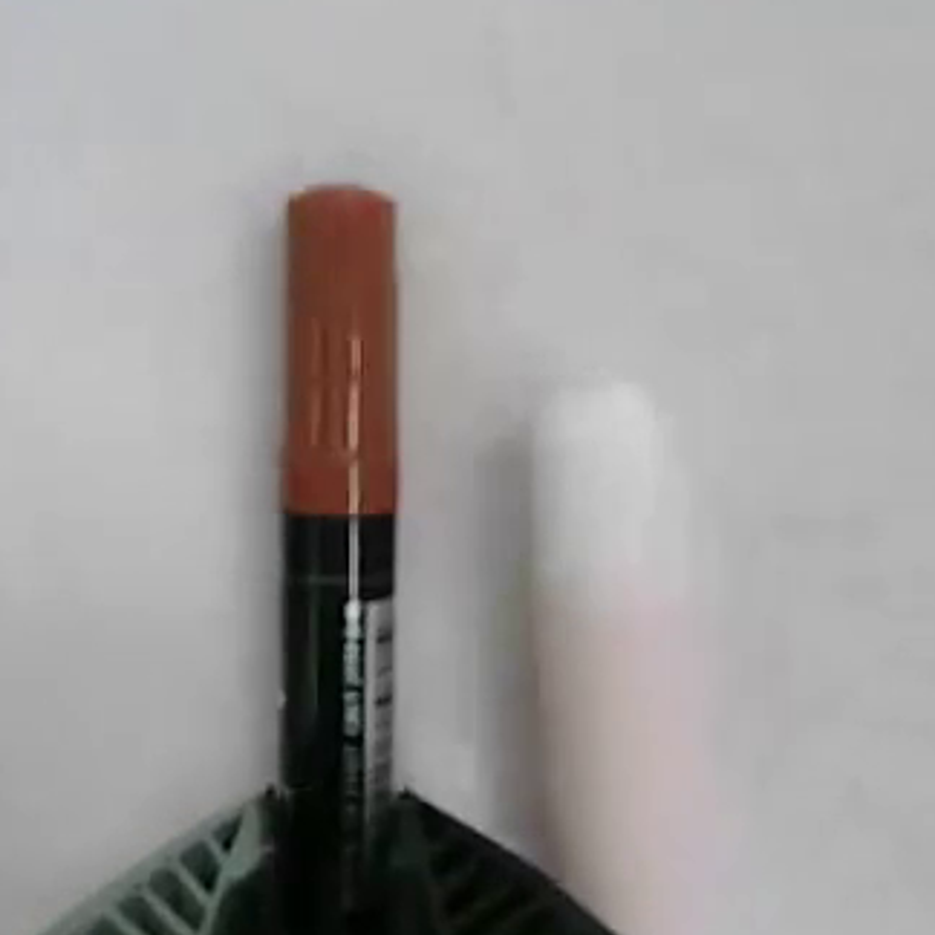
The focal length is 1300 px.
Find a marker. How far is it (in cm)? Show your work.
Pixel: (339, 229)
Edges: (282, 741), (391, 742)
Size in pixels = √((391 − 282)² + (742 − 741)²) = 109 px
True size ≈ 1.1 cm
Depth = focal length × true size ÷ size in pixels = 1300 × 1.1 ÷ 109 = 13.1 cm
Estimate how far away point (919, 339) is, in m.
0.124
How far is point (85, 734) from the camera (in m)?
0.144
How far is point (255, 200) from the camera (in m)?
0.127
